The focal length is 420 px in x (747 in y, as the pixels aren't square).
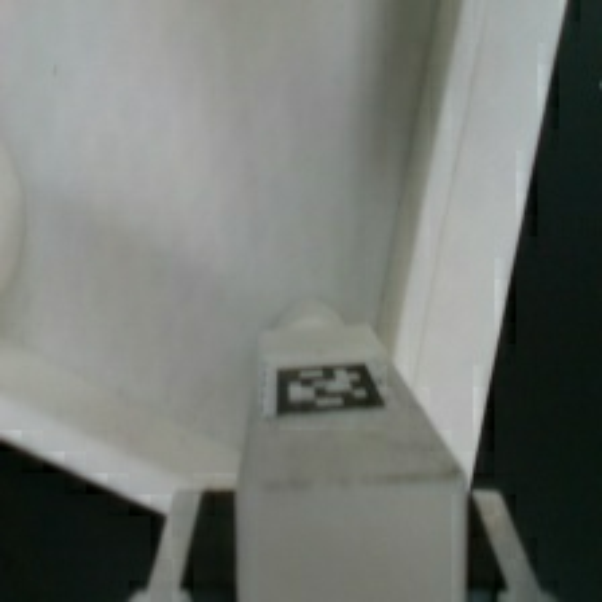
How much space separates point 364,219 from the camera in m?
0.144

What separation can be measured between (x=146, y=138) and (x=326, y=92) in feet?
0.197

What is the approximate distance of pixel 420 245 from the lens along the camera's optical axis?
0.119 meters

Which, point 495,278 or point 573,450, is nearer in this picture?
point 495,278

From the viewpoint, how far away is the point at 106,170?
141 mm

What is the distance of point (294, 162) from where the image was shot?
5.61 inches

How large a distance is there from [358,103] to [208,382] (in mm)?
74

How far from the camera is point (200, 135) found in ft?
0.463

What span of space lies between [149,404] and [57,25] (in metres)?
0.075

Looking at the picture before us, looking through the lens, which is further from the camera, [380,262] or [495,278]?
[380,262]

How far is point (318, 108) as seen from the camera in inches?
5.57

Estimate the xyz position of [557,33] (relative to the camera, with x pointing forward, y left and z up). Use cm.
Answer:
(11.4, -6.8, 4.0)

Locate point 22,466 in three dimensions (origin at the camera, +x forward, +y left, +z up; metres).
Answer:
(0.147, 0.098, -0.033)

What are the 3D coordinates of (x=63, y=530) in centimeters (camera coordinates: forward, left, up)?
(14.9, 8.5, -4.6)

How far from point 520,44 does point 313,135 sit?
2.44 inches

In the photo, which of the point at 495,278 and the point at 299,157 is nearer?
the point at 495,278

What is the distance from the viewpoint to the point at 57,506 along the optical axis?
0.149 meters

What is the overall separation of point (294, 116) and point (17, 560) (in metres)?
0.131

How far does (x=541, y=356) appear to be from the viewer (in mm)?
150

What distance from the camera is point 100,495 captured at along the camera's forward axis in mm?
149

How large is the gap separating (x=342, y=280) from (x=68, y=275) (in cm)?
9.2
